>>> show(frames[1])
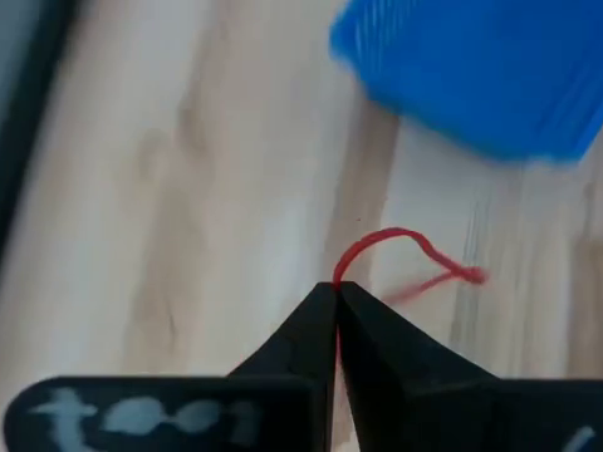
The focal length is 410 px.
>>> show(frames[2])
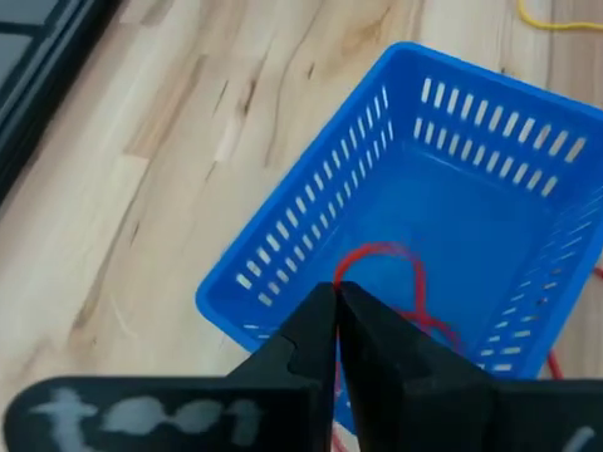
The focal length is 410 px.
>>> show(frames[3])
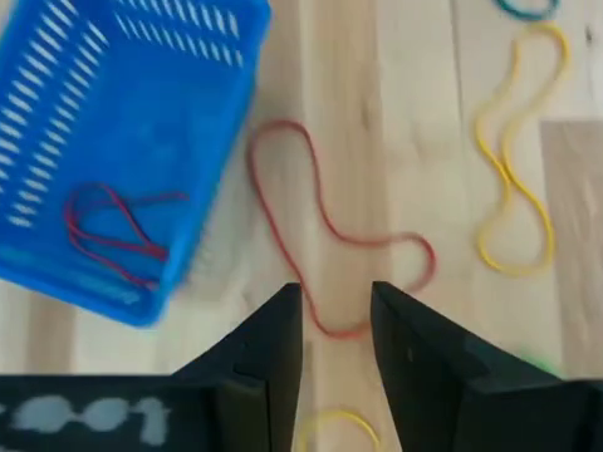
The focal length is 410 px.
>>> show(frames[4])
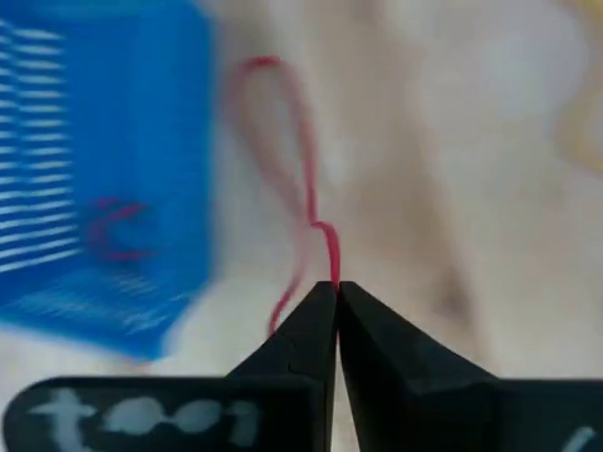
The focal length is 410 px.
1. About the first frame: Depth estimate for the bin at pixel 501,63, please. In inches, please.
8.7 in
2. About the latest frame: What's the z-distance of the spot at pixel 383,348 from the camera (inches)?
2.7 in
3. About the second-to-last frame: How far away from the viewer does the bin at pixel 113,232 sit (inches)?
8.9 in
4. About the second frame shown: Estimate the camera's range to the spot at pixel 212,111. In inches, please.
10.7 in
